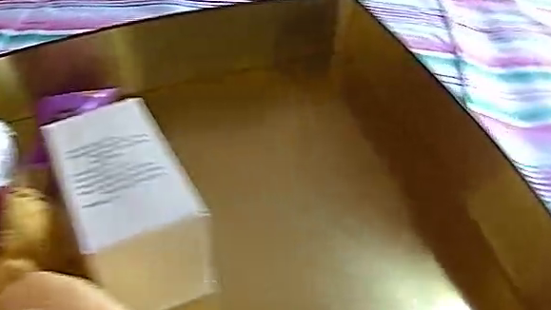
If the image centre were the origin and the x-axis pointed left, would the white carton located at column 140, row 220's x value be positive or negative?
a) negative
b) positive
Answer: b) positive
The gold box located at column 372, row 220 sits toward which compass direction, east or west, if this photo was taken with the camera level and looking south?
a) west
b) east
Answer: a) west
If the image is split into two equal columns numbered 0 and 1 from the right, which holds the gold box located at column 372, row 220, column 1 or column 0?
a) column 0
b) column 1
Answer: a) column 0
